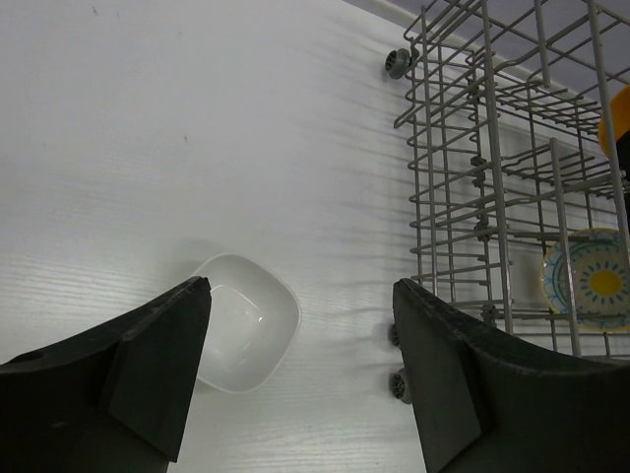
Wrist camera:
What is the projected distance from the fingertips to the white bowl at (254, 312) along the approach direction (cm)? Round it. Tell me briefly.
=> About 9cm along the axis.
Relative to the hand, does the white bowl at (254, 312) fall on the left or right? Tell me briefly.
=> Left, judging by the image.
